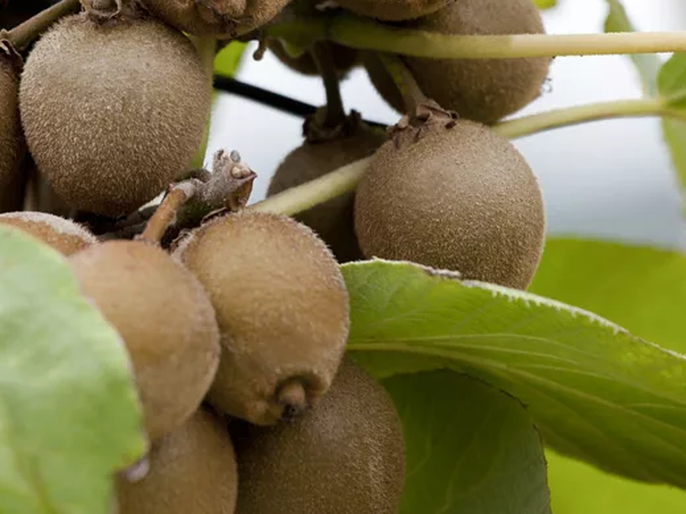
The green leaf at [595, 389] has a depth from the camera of four hundred ninety-four millimetres.
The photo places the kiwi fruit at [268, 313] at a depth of four hundred twelve millimetres.
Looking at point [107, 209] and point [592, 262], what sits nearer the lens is point [107, 209].
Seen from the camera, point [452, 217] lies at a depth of four hundred sixty-seven millimetres.
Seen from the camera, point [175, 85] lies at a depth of four hundred forty-nine millimetres.
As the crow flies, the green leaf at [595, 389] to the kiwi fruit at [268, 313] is one hundred twenty-four millimetres.
